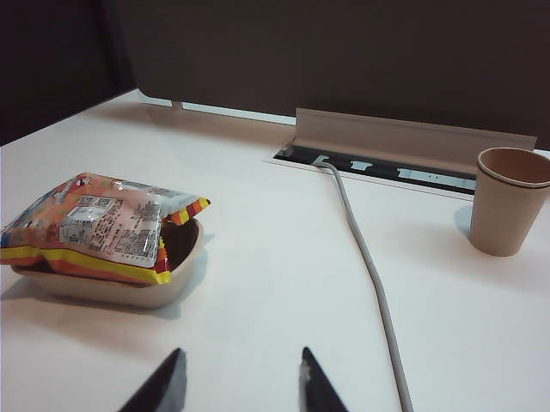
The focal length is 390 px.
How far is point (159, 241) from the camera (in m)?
0.35
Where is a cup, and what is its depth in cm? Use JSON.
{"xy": [512, 186], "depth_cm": 37.3}
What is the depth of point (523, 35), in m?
0.51
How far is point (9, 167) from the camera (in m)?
0.68
